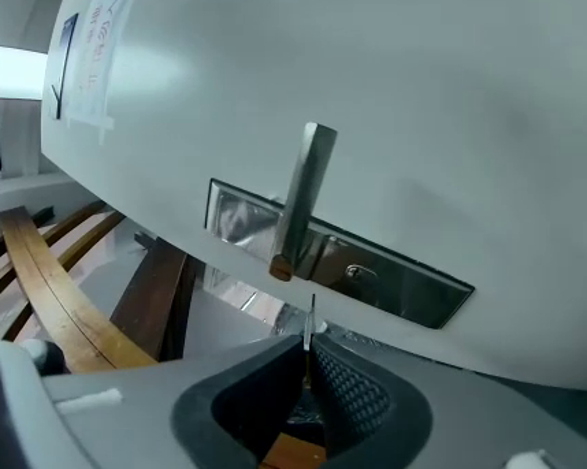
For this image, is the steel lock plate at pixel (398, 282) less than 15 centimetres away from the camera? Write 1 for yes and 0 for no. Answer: 0
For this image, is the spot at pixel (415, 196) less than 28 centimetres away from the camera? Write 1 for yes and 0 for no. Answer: 1
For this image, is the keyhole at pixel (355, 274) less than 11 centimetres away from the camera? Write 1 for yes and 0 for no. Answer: 0
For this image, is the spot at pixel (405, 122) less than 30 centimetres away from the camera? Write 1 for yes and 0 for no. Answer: 1
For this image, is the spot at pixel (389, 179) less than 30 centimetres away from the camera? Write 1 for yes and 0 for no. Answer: 1
